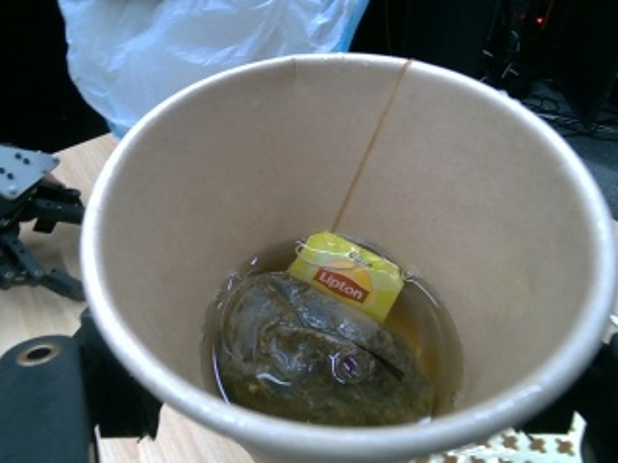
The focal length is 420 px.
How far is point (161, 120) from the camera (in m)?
0.089
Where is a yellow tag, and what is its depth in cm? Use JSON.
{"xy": [335, 265], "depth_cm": 14.2}
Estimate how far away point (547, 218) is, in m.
0.080
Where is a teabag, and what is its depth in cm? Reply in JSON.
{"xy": [315, 365], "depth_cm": 10.1}
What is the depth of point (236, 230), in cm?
13.9
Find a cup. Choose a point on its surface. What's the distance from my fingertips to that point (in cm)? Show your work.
Where the fingertips would meet: pixel (312, 255), depth ≈ 11.2 cm
Cup: pixel (365, 147), depth ≈ 13.4 cm
Ahead = object depth − fingertip depth = 13.4 − 11.2 = 2.2 cm
Right of the fingertips ≈ 1.9 cm
Down from the fingertips ≈ -3.3 cm
Total distance = √(ahead² + right² + down²) = √(2.2² + 1.9² + (-3.3)²) = 4.4 cm
